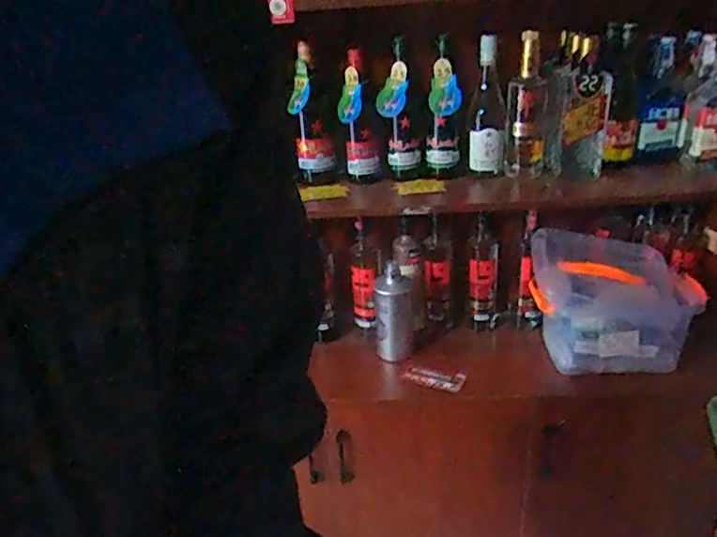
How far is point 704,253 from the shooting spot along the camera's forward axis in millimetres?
1109

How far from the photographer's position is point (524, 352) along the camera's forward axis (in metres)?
1.19

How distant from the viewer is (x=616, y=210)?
42.01 inches

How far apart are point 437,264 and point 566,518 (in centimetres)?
58.1

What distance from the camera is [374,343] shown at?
1194 mm

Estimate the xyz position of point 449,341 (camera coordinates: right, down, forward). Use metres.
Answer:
(0.193, 0.155, 1.216)

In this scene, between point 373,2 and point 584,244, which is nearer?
point 373,2

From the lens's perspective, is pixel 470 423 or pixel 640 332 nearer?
pixel 640 332

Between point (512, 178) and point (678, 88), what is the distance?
309 millimetres

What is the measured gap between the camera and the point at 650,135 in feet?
3.41

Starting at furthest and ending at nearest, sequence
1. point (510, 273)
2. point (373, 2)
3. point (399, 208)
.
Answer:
point (510, 273), point (399, 208), point (373, 2)

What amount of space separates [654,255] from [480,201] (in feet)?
1.15

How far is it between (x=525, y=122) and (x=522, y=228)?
207 millimetres

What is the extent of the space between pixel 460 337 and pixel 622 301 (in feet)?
1.09

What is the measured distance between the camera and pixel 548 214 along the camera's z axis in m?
1.07

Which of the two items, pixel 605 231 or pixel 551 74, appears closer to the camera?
pixel 551 74

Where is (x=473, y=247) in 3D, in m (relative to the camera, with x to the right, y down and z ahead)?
(0.230, -0.042, 1.143)

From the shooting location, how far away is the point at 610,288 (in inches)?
40.82

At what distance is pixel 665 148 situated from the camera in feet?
3.37

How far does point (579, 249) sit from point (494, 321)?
0.770 feet

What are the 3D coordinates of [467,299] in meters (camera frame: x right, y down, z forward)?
(0.228, 0.065, 1.191)

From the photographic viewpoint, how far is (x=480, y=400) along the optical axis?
3.962 feet

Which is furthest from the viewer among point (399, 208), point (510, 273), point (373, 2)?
point (510, 273)
